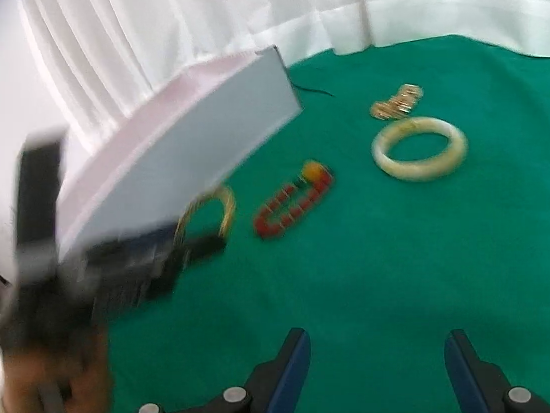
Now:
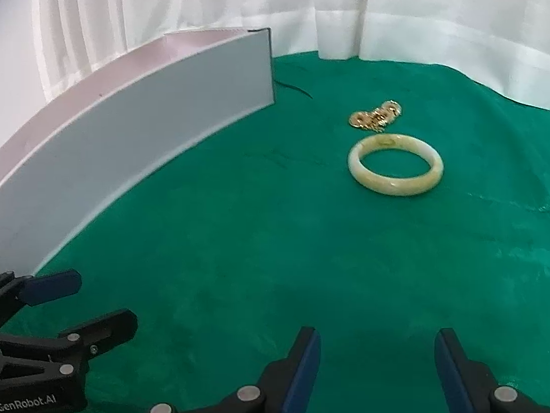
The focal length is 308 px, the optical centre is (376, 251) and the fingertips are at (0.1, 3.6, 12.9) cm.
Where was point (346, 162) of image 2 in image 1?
[371, 156]
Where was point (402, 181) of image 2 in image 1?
[426, 165]
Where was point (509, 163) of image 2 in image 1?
[529, 124]
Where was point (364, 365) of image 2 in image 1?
[398, 344]
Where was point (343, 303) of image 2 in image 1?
[378, 290]
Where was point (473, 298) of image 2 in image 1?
[499, 270]
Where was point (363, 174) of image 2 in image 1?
[387, 164]
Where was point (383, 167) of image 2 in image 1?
[408, 153]
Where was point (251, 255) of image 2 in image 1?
[297, 258]
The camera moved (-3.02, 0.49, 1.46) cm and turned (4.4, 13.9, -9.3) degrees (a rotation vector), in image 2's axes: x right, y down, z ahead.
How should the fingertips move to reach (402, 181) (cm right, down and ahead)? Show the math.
In image 1: (426, 165)
Lens distortion: small
Corrected for the turn = (426, 165) rotated by (-4.4, -13.9, 9.3) degrees = (362, 194)
Parallax in x = 362 − 402 = -40 px
Pixels from centre = 362 − 376 = -14 px
Depth = (focal length × move right − pixels from centre × move ahead) ÷ parallax = (308 × (-3.02) − (-14) × 1.46) ÷ (-40) = (-930.16 − (-20.44)) ÷ (-40) = -909.72 ÷ (-40) = 22.7 cm
Right of the camera = (x − centre x) × depth ÷ focal length = (402 − 376) × 22.7 ÷ 308 = 1.9 cm
Down from the camera = (y − centre y) × depth ÷ focal length = (181 − 251) × 22.7 ÷ 308 = -5.2 cm
From the fingertips = (right, down, depth) − fingertips = (1.9, -5.2, 22.7) − (0.1, 3.6, 12.9) = (1.8, -8.8, 9.8) cm
If I closed now, would that point be between the fingertips? no
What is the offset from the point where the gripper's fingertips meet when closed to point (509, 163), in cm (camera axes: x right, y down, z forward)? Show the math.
In image 1: (529, 124)
Lens distortion: too large to triangulate
Depth ≈ 25.8 cm
Right of the camera ≈ 12.4 cm
Down from the camera ≈ -8.2 cm
From the fingertips = (right, down, depth) − fingertips = (12.4, -8.2, 25.8) − (0.1, 3.6, 12.9) = (12.3, -11.8, 12.9) cm
If I closed now, would that point be between the fingertips? no
